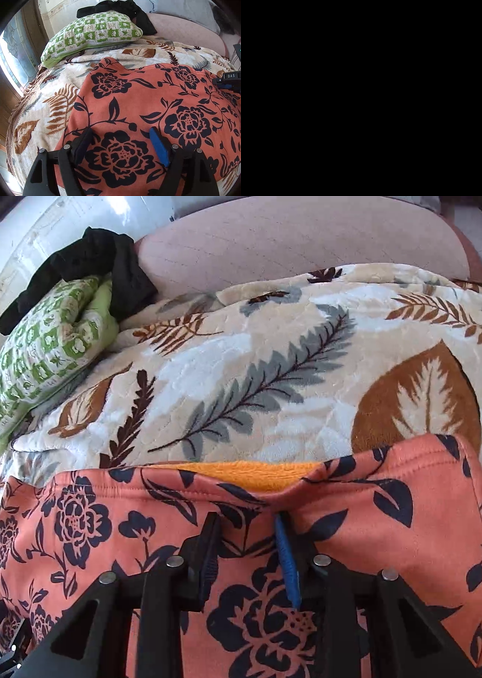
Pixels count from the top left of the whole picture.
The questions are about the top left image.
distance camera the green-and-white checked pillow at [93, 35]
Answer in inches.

Maybe 11.2 inches.

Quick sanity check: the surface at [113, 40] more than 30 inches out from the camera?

No

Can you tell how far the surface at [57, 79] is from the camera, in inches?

That's 11.0 inches.

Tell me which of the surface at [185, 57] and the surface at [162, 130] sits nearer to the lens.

The surface at [162, 130] is closer.

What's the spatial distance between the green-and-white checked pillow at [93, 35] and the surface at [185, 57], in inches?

Somewhere around 14.9 inches.

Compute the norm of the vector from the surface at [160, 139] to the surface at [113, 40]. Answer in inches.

Straight line: 15.1 inches.

